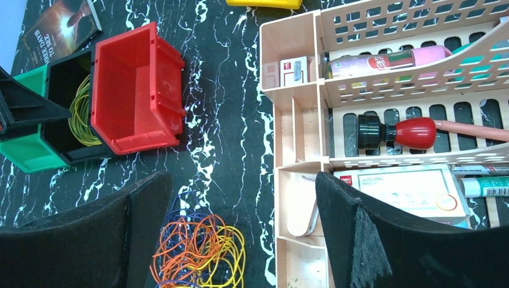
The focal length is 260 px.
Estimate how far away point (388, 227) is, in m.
0.07
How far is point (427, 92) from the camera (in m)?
0.29
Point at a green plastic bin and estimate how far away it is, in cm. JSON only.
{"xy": [25, 150], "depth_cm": 45.7}
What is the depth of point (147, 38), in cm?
40.1
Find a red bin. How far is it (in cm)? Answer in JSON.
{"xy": [138, 113], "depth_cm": 46.1}
